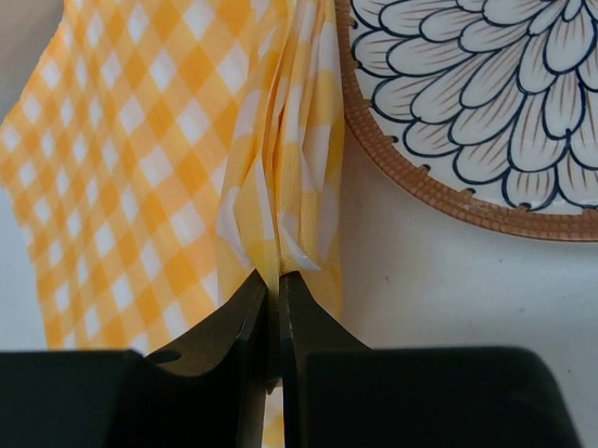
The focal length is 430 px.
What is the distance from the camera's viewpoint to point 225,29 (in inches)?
10.44

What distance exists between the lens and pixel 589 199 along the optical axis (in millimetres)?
152

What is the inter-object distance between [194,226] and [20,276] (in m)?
0.356

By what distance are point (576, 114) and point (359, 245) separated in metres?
0.115

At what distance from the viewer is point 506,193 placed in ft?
0.548

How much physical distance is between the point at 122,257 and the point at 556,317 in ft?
1.001

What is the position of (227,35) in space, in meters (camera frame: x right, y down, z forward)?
(-0.045, -0.118, 0.264)

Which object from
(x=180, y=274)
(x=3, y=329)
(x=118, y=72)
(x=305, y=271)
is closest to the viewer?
(x=305, y=271)

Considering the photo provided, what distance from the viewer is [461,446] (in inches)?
1.16

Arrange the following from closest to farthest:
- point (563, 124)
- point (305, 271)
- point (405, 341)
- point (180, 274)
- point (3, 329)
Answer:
point (305, 271) → point (563, 124) → point (405, 341) → point (180, 274) → point (3, 329)

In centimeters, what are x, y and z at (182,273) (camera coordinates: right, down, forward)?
(-8.0, 3.5, 29.6)

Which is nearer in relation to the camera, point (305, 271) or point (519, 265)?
point (305, 271)

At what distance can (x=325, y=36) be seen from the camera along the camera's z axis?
169 millimetres

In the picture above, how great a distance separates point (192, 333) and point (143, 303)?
0.261 m

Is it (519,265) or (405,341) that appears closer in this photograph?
(519,265)

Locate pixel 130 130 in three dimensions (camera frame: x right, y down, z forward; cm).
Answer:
(-13.4, -7.4, 33.7)

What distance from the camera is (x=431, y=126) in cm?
19.2

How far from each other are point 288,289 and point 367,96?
0.119 m

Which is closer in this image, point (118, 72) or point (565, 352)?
point (565, 352)

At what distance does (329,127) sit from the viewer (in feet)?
0.530

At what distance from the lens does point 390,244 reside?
0.223 m

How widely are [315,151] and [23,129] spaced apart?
44.4 cm

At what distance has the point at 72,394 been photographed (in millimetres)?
32
